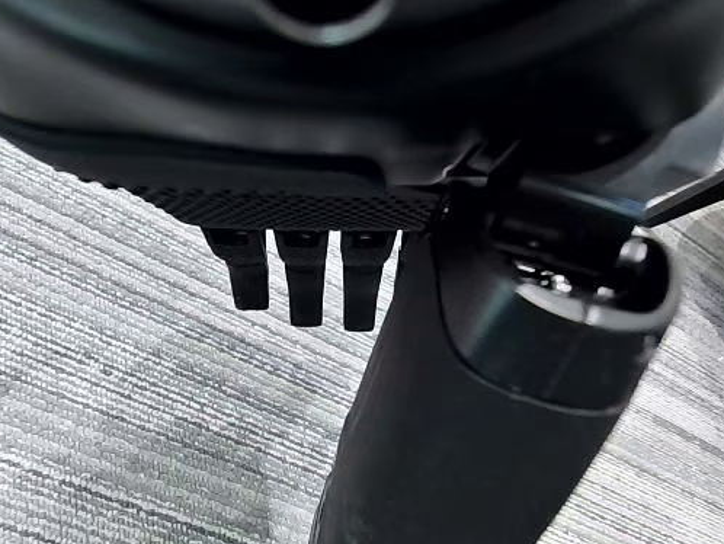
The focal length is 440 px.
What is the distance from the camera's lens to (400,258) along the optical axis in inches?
2.89

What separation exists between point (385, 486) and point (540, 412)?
24mm

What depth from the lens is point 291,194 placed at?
71 mm

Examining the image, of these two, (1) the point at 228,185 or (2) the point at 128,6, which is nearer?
(2) the point at 128,6

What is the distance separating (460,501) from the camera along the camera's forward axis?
0.198 ft

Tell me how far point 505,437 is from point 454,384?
0.033 feet

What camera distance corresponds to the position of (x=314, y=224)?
8.4cm

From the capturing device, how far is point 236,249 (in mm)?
135

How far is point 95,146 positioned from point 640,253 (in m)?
0.073

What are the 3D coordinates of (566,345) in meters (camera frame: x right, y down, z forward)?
(0.024, 0.009, 0.052)

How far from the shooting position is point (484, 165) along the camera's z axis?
61 mm

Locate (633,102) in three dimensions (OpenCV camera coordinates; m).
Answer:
(0.031, -0.019, 0.053)

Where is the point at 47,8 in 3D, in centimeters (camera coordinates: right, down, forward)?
(-3.1, -2.6, 4.4)

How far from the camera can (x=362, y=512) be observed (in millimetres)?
65

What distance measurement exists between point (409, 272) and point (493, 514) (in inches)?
1.43

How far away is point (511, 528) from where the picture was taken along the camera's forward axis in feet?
0.203

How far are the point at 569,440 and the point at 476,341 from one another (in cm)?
1.9

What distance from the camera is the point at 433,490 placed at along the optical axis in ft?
0.198
